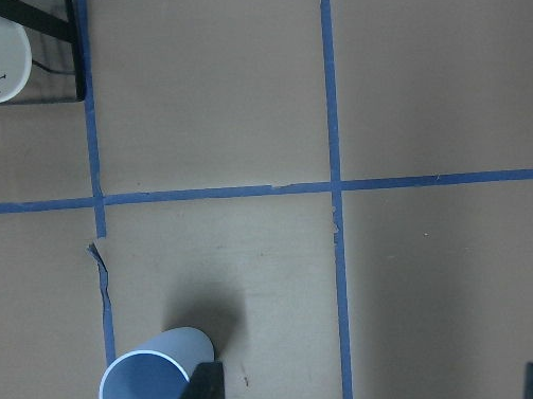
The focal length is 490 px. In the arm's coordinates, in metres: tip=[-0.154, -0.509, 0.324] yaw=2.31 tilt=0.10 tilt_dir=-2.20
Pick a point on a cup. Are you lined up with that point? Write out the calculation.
Cup: at (142, 384)
Spot straight below the gripper: (354, 250)
Offset right in the image ≈ -0.200 m
Offset up in the image ≈ -0.115 m
Image right, in the arm's axes = (cos(yaw), sin(yaw)) = (cos(2.31), sin(2.31)) = (-0.674, 0.739)
Image up, in the arm's axes = (-sin(yaw), cos(yaw)) = (-0.739, -0.674)
Move = offset right × image right + offset up × image up = -0.200 × (-0.674, 0.739) + (-0.115) × (-0.739, -0.674) = (0.220, -0.070) m
New position = tip + move = (-0.154, -0.509) + (0.220, -0.070) = (0.066, -0.579) m
Length of the move = √(0.220² + (-0.070)²) = 0.231 m
Lined up (within 0.02 m)? 0.231 ≥ 0.02, so no
